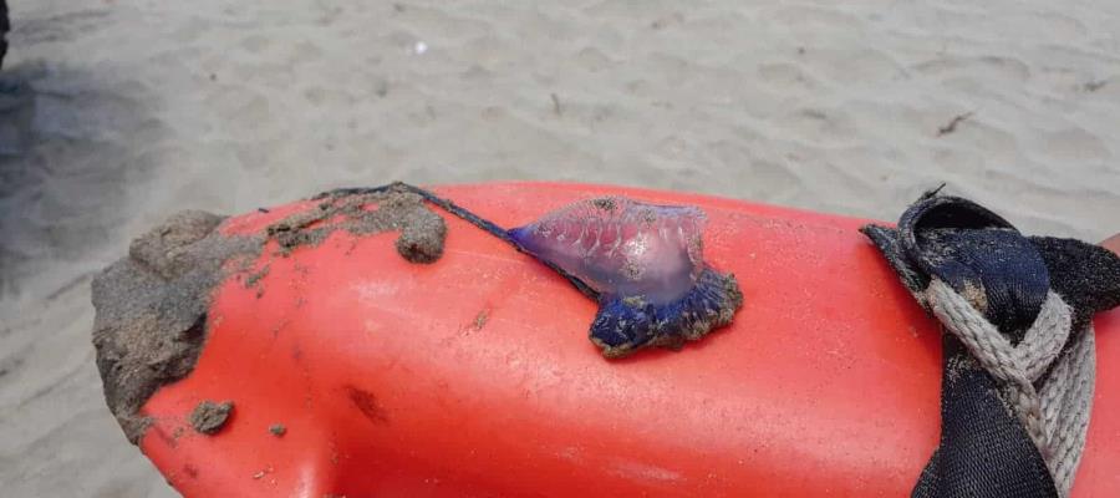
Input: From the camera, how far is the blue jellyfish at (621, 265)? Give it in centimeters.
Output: 50 cm.
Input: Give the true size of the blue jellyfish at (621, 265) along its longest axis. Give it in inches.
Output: 8 in.
